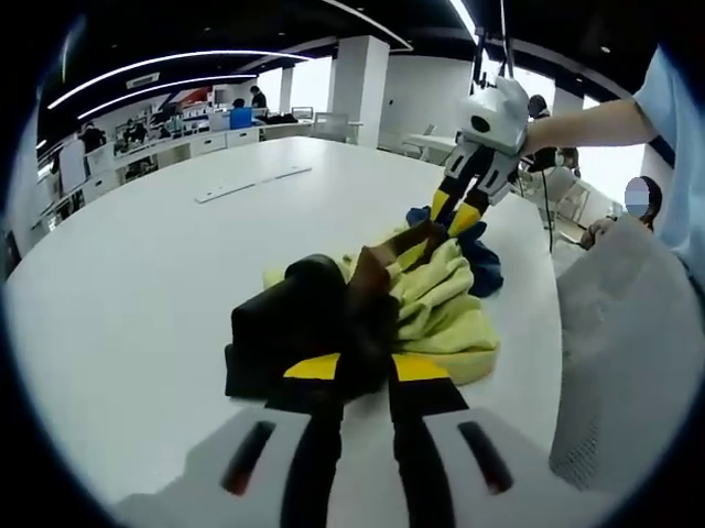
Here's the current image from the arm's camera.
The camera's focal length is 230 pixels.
pixel x=436, y=242 distance from lens (cm):
22.8
range to pixel x=443, y=107 (cm):
379.5
farther from lens, pixel x=377, y=95 or pixel x=411, y=141:
pixel x=377, y=95
distance camera to pixel x=358, y=233 (cm):
30.1
estimated depth of pixel x=402, y=168 (cm):
64.6
3D dist pixel x=436, y=242 to pixel x=443, y=107 (cm):
496.2
depth reading for pixel x=525, y=234 (cm):
37.6
pixel x=525, y=234 to pixel x=402, y=168 dist (cm):
40.4
